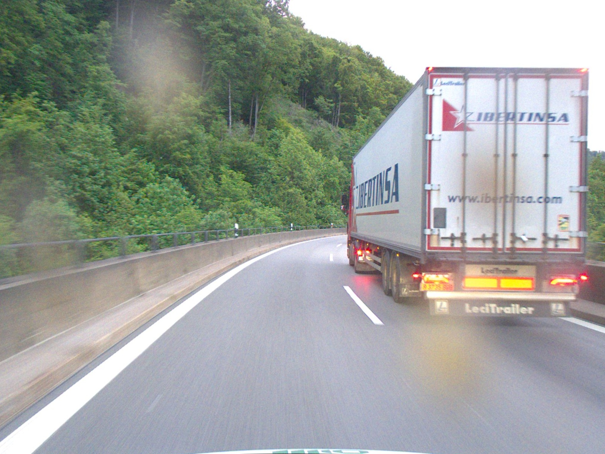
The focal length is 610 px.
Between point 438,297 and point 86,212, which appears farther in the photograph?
point 86,212

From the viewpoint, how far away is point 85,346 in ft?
22.1

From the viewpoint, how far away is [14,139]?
6611 cm

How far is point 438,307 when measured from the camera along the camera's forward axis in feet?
29.7

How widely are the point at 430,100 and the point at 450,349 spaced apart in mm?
3391

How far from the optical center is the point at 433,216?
29.8ft

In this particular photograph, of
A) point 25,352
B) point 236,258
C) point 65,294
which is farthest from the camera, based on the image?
point 236,258

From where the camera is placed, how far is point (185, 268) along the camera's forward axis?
54.4 ft

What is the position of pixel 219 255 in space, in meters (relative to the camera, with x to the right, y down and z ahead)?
(-3.11, 1.01, 22.89)

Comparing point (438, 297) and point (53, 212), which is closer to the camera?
point (438, 297)

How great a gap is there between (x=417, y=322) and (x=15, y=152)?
68312 millimetres

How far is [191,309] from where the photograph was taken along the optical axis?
10.9 meters

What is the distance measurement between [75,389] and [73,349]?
1.13 metres

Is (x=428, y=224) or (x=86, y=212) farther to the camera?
(x=86, y=212)

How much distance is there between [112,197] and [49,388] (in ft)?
233

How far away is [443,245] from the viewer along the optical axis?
29.2 feet

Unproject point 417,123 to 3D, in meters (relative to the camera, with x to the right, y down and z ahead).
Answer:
(1.97, -1.69, 10.46)

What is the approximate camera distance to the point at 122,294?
1049cm

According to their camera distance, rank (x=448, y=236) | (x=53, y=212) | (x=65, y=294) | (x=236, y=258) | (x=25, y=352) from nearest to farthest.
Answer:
(x=25, y=352), (x=65, y=294), (x=448, y=236), (x=236, y=258), (x=53, y=212)

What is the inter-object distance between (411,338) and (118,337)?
393 cm

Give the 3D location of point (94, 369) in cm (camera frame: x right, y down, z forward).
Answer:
(-218, 142, 635)

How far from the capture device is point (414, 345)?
26.6ft

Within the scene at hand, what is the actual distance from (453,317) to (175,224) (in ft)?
211
